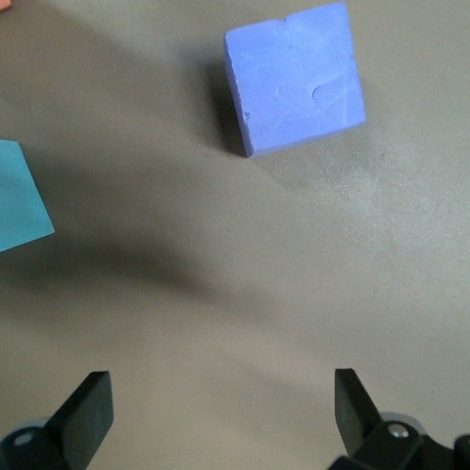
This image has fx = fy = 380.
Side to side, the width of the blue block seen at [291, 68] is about 6.2 cm.
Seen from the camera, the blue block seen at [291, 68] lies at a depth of 18.5 cm.
